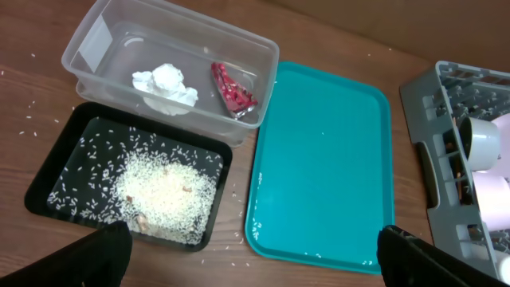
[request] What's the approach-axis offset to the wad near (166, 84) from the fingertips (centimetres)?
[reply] 39.2 cm.
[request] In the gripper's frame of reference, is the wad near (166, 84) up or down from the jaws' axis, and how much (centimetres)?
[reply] Down: 3.5 cm.
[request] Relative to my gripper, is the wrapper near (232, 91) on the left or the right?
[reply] Left.
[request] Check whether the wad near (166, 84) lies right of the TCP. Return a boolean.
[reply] False
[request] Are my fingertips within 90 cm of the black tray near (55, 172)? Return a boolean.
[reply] True
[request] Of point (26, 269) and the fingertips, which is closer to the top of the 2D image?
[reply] The fingertips.
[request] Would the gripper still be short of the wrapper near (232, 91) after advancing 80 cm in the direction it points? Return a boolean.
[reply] False
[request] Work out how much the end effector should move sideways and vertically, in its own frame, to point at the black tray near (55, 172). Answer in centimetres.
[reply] Left: 31.1 cm / down: 14.2 cm.
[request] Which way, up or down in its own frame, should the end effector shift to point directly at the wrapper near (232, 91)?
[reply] Down.
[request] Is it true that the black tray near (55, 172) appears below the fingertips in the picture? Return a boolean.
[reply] False.
